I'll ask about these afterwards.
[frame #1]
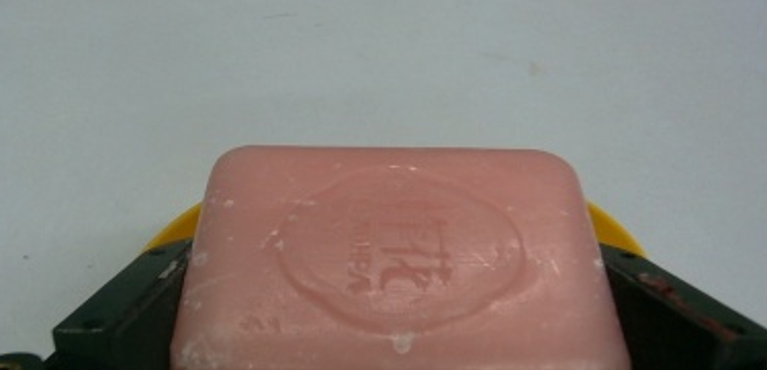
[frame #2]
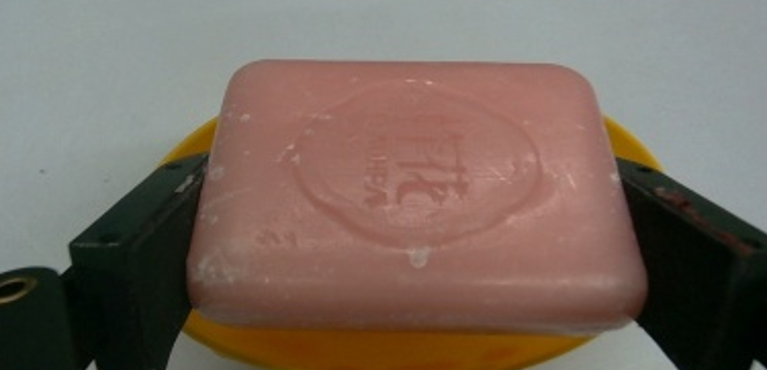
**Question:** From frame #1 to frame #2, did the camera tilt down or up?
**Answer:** Down.

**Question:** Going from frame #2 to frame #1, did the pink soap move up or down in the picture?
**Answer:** Down.

